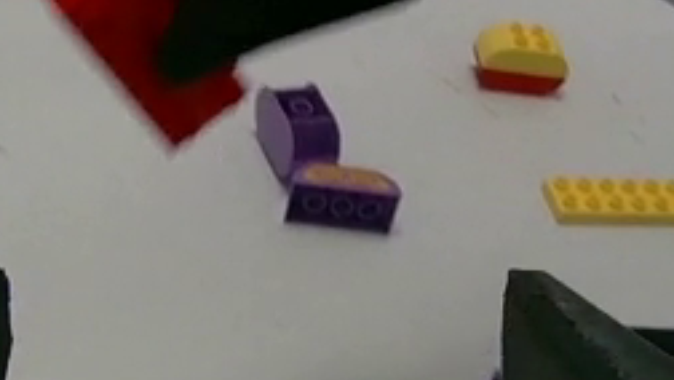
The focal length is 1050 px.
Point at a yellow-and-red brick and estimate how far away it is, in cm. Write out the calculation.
Pixel: (522, 60)
Endpoints: (474, 58), (565, 58)
Size in pixels = 565 - 474 = 91 px
Physical size: about 6.3 cm
Depth = focal length * physical size / size in pixels = 1050 * 6.3 / 91 = 72.7 cm
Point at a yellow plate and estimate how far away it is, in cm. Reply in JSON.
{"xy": [616, 202], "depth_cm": 66.5}
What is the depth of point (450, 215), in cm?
63.8
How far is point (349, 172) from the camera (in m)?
0.603
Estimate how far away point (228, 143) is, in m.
0.654
